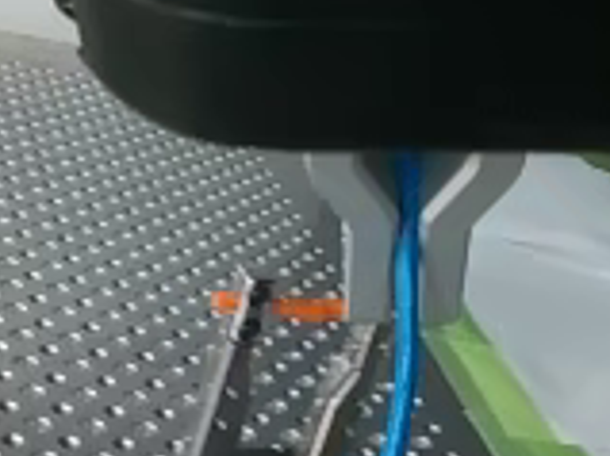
In the comparison between the spot at pixel [74, 101] and the orange-tipped clip @ [305, 312], the closer to the camera is the orange-tipped clip @ [305, 312].
The range from the camera to the spot at pixel [51, 335] is 483mm.
Measured from the camera, the farther of the spot at pixel [565, 220] and the spot at pixel [17, 178] is the spot at pixel [565, 220].
A string stretched from the orange-tipped clip @ [305, 312] to the spot at pixel [565, 228] would measure 642mm.
